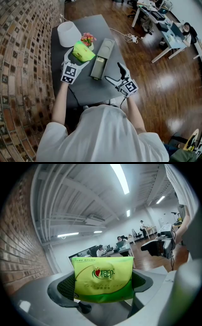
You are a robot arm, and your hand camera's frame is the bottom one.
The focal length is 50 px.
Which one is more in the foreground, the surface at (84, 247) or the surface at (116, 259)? surface at (116, 259)
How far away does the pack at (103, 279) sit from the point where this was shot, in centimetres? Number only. 8
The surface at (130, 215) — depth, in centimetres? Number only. 338
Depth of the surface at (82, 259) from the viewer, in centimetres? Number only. 9
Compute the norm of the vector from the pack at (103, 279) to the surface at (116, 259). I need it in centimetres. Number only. 5
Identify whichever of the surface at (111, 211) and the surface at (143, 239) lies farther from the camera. surface at (143, 239)
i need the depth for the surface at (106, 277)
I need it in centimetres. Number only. 8
